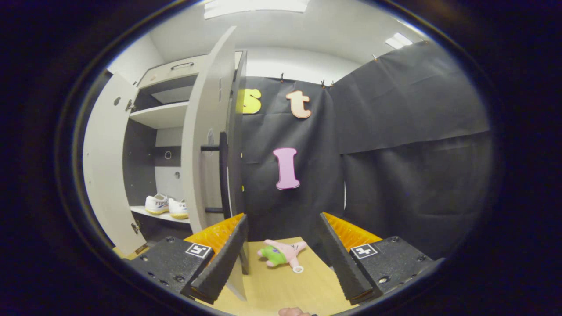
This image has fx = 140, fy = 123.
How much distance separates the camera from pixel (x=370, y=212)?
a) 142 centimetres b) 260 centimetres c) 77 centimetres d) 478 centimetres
c
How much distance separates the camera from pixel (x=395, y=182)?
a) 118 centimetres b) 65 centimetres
b
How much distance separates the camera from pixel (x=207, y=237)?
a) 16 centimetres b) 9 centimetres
b
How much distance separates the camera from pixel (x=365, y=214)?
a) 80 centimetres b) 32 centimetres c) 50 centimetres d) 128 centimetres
a
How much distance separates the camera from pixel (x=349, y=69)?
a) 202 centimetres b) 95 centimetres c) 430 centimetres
b
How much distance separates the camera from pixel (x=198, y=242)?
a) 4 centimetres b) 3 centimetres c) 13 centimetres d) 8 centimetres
d
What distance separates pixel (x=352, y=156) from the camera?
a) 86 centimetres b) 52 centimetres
a
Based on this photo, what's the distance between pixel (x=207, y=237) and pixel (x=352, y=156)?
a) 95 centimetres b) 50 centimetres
a
